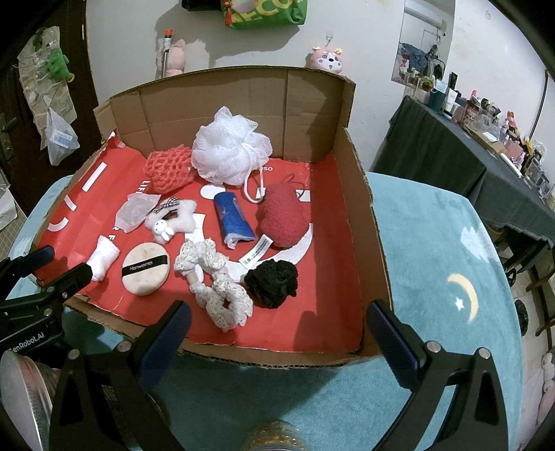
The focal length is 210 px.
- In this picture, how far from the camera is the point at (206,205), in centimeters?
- Around 23.7 cm.
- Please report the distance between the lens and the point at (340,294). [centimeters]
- Roughly 16.7 cm from the viewpoint.
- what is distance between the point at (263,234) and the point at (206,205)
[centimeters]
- That's roughly 7.9 cm.
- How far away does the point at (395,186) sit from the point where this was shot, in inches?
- The depth is 11.4 in.
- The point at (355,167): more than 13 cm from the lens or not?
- Yes
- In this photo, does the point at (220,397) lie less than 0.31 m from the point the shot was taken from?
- Yes
